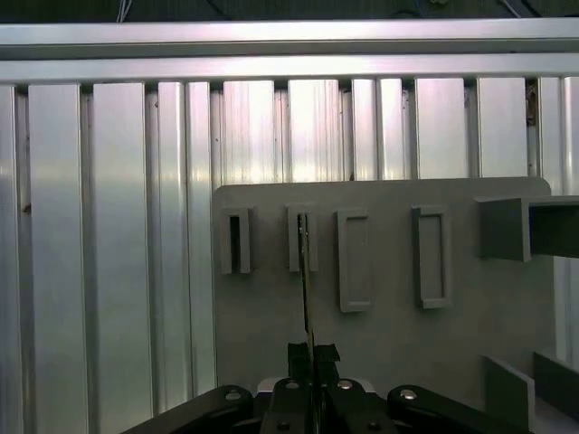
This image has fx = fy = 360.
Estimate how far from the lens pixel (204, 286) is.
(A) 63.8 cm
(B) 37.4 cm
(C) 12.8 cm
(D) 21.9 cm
(D) 21.9 cm
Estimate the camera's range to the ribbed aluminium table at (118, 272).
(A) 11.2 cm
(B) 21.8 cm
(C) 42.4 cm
(B) 21.8 cm
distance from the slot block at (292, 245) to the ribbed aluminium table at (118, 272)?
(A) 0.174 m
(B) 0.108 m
(B) 0.108 m
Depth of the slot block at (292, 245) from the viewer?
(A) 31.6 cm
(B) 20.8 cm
(B) 20.8 cm
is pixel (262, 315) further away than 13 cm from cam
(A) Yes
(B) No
(A) Yes
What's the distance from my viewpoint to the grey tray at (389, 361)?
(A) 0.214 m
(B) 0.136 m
(A) 0.214 m
